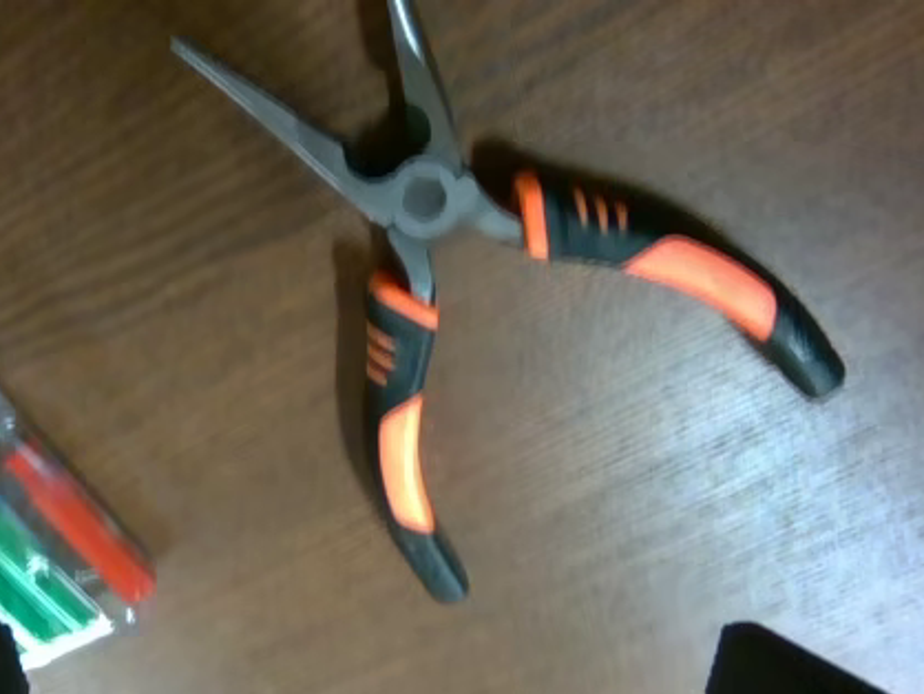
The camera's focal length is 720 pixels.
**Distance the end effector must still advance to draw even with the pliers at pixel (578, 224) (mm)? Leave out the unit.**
81

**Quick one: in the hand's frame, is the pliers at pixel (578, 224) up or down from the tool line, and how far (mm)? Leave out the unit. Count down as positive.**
-41

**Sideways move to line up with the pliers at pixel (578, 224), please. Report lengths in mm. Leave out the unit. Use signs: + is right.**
45

